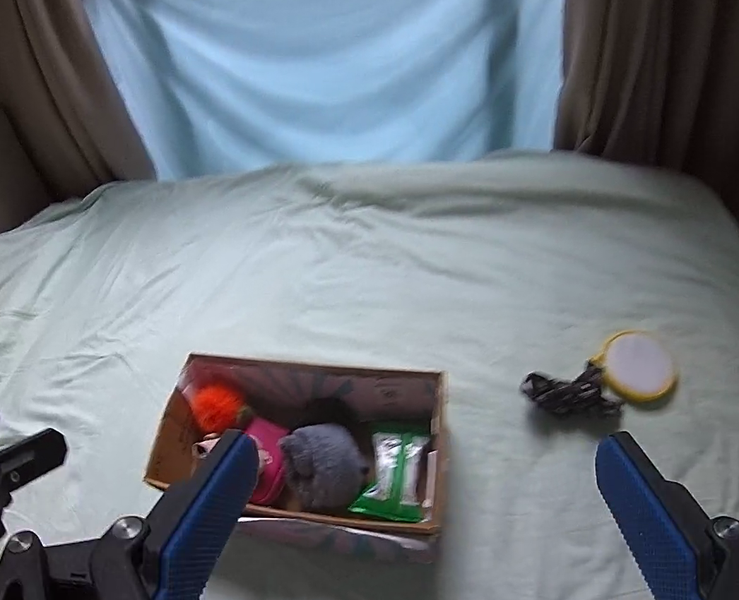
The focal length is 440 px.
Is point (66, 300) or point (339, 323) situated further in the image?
point (66, 300)

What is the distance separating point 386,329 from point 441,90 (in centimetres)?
67.0

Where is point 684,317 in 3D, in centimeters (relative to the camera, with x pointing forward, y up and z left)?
(50.9, -2.2, -45.3)

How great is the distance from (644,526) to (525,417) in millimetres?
421

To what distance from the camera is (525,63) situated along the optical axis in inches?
33.93

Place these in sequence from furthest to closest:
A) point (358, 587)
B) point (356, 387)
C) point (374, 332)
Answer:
point (374, 332) > point (356, 387) > point (358, 587)

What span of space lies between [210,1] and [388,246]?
2.654 ft

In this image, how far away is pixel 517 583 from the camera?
1.135ft

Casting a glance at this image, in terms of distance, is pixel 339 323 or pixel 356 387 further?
pixel 339 323

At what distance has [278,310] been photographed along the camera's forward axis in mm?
649

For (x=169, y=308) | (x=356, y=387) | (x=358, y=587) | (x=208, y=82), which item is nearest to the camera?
(x=358, y=587)

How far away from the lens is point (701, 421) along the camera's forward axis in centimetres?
40.6

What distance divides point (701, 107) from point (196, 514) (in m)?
1.106

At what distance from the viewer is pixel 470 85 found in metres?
0.931

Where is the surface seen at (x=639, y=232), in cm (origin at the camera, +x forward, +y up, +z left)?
(62.4, 11.9, -44.9)

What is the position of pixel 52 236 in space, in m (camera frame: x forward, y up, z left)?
(0.945, 0.179, 0.874)

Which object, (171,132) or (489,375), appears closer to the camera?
(489,375)

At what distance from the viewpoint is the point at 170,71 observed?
0.991 m

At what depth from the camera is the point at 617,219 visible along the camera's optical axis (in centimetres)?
65.0

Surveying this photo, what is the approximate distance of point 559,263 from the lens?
61.6cm

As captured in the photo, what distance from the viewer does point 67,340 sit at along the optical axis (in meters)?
0.693

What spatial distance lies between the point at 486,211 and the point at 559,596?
59.3 centimetres

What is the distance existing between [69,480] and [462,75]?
1.119 m
